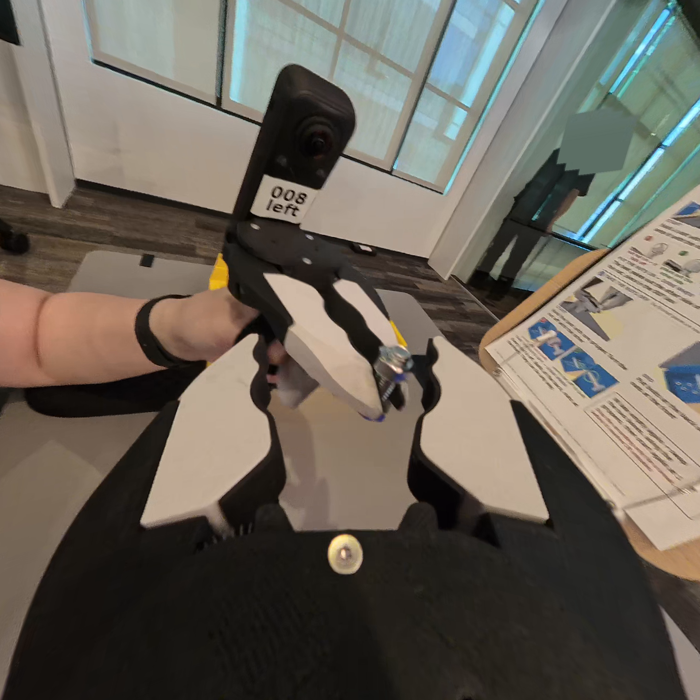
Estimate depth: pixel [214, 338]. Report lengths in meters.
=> 0.21
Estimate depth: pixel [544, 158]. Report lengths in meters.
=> 2.91
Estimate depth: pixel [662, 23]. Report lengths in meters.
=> 2.78
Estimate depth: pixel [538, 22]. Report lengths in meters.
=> 2.40
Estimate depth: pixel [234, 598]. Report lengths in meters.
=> 0.05
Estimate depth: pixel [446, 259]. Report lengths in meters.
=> 3.42
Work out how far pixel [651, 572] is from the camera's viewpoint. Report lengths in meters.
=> 1.32
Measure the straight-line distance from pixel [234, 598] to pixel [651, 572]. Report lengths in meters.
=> 2.11
